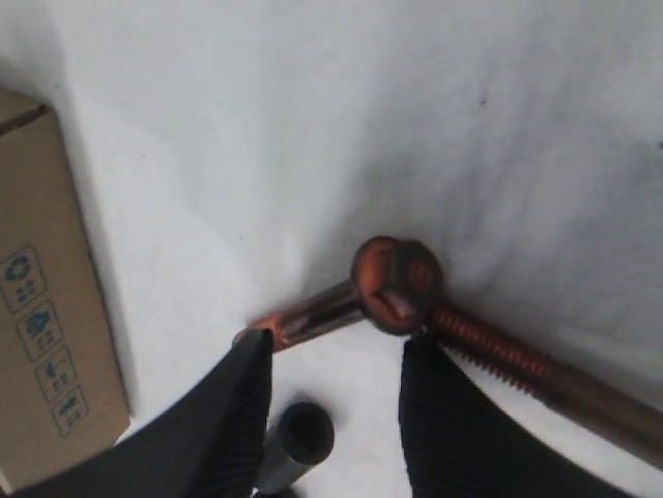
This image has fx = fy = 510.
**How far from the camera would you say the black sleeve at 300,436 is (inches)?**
around 6 in

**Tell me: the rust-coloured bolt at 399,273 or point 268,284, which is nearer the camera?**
the rust-coloured bolt at 399,273

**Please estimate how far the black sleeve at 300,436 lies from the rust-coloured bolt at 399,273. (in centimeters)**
around 8 cm

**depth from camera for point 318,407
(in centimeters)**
around 15 cm

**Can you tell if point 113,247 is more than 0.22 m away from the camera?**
no

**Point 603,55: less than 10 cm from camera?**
yes

